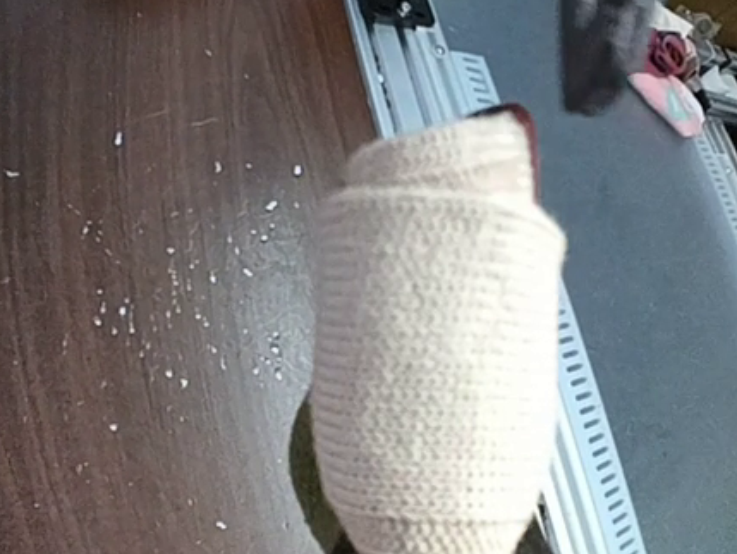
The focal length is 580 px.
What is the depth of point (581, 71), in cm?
8.6
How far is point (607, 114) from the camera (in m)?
0.59
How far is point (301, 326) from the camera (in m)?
0.32
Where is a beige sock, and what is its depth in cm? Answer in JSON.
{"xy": [433, 393], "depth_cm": 6.5}
